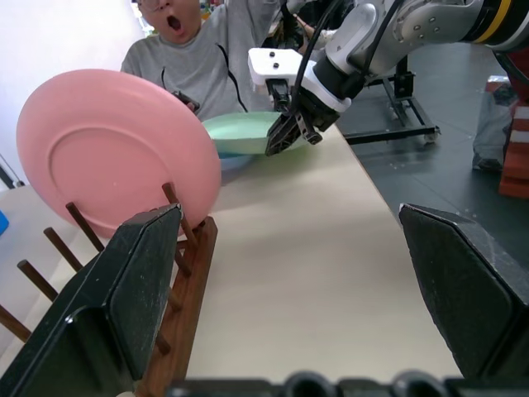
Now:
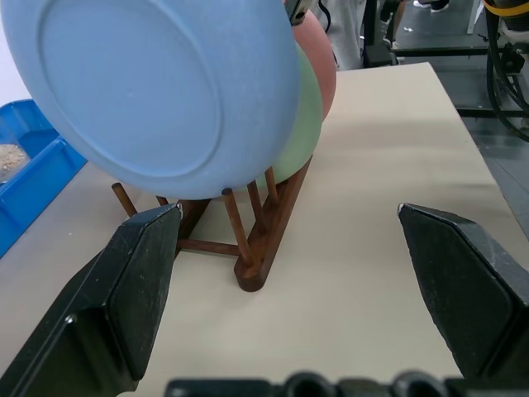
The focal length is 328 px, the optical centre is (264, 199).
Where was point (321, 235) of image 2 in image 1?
[242, 329]
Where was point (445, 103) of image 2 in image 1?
[347, 150]
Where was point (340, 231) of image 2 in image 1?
[261, 321]
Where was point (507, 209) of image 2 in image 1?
hidden
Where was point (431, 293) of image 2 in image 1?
on the gripper
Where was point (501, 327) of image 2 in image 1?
on the gripper
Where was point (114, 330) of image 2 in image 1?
on the gripper
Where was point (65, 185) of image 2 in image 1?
out of view
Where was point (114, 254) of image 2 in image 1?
on the gripper
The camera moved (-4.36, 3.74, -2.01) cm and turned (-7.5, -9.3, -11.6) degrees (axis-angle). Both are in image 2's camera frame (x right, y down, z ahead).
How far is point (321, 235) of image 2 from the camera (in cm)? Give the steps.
In image 1: (242, 329)
Lens distortion: small
Corrected for the turn = (242, 329) rotated by (7.5, 9.3, 11.6) degrees = (274, 280)
Disparity in x = 274 - 321 = -47 px
Pixels from centre = 274 - 264 = 10 px
Depth = (focal length · move right - pixels from centre · move ahead) / disparity = (328 · (-4.36) - 10 · (-2.01)) / (-47) = (-1430.08 - (-20.1)) / (-47) = -1409.98 / (-47) = 30.0 cm
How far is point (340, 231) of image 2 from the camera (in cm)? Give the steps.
In image 1: (261, 321)
Lens distortion: small
Corrected for the turn = (261, 321) rotated by (7.5, 9.3, 11.6) degrees = (294, 277)
Disparity in x = 294 - 340 = -46 px
Pixels from centre = 294 - 264 = 30 px
Depth = (focal length · move right - pixels from centre · move ahead) / disparity = (328 · (-4.36) - 30 · (-2.01)) / (-46) = (-1430.08 - (-60.3)) / (-46) = -1369.78 / (-46) = 29.8 cm
